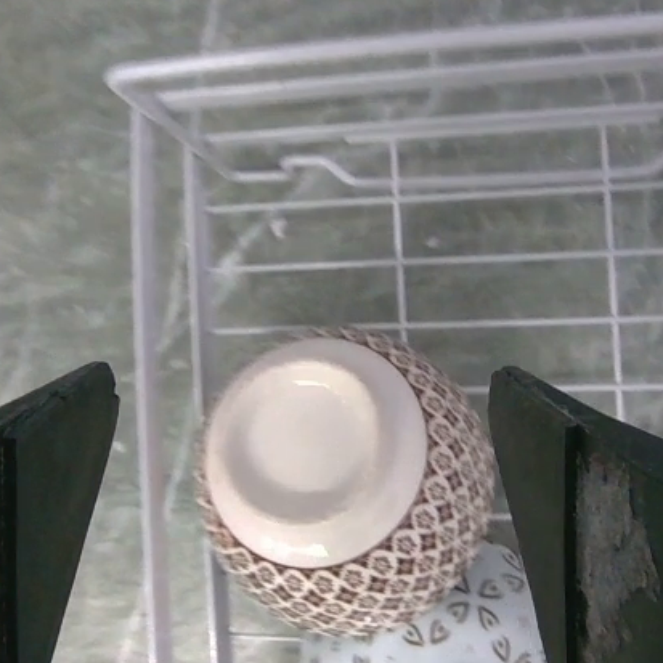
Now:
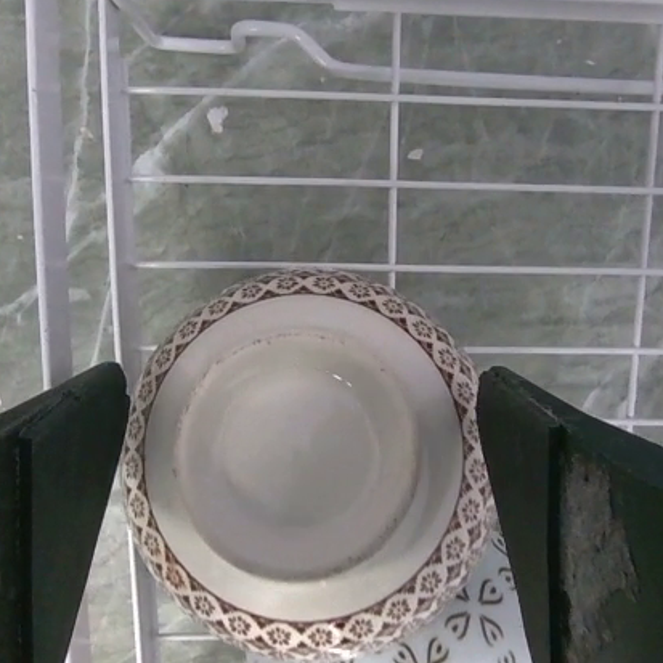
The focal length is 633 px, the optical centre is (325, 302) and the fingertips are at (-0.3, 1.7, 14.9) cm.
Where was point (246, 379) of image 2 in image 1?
[270, 393]
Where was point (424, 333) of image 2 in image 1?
[404, 362]
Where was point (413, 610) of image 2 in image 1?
[395, 569]
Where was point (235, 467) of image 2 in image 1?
[262, 452]
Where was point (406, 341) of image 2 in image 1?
[388, 367]
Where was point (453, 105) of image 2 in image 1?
[458, 201]
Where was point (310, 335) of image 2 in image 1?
[314, 360]
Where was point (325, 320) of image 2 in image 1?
[327, 351]
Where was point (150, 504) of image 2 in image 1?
[207, 484]
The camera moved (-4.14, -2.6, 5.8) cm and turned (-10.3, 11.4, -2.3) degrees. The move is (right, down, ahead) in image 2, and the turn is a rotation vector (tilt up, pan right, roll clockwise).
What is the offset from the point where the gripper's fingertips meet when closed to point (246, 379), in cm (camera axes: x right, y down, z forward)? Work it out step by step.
Same point in image 1: (270, 393)
Lens distortion: small
Without the rotation = (270, 393) rotated by (10.3, -11.4, 2.3) degrees = (139, 275)
Disparity in x = 139 - 246 = -107 px
Pixels from centre = 139 - 325 = -186 px
Depth = (focal length · move right - pixels from centre · move ahead) / disparity = (633 · (-4.14) - (-186) · 5.8) / (-107) = (-2620.62 - (-1078.8)) / (-107) = -1541.82 / (-107) = 14.4 cm
Right of the camera = (x - centre x) · depth / focal length = (246 - 325) · 14.4 / 633 = -1.8 cm
Down from the camera = (y - centre y) · depth / focal length = (379 - 302) · 14.4 / 633 = 1.8 cm
Offset = (right, down, depth) - fingertips = (-1.8, 1.8, 14.4) - (-0.3, 1.7, 14.9) = (-1.5, 0.1, -0.5) cm
Between the fingers? yes
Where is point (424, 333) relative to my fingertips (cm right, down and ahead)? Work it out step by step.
Same point in image 1: (404, 362)
Lens distortion: small
Without the rotation = (404, 362) rotated by (10.3, -11.4, 2.3) degrees = (277, 248)
Disparity in x = 277 - 424 = -147 px
Pixels from centre = 277 - 325 = -48 px
Depth = (focal length · move right - pixels from centre · move ahead) / disparity = (633 · (-4.14) - (-48) · 5.8) / (-147) = (-2620.62 - (-278.4)) / (-147) = -2342.22 / (-147) = 15.9 cm
Right of the camera = (x - centre x) · depth / focal length = (424 - 325) · 15.9 / 633 = 2.5 cm
Down from the camera = (y - centre y) · depth / focal length = (333 - 302) · 15.9 / 633 = 0.8 cm
Offset = (right, down, depth) - fingertips = (2.5, 0.8, 15.9) - (-0.3, 1.7, 14.9) = (2.8, -0.9, 1.0) cm
Between the fingers? maybe
